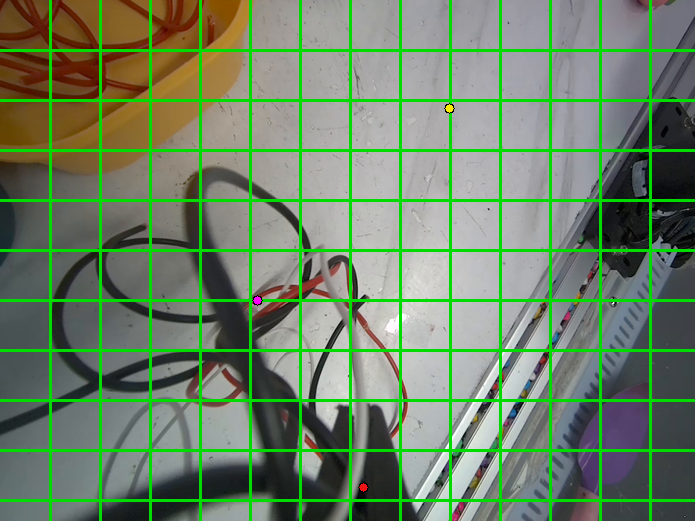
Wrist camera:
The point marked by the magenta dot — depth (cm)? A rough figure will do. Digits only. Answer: 22
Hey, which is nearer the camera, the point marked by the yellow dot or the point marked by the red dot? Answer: point marked by the red dot
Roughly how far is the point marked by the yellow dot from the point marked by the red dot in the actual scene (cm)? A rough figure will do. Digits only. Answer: 27
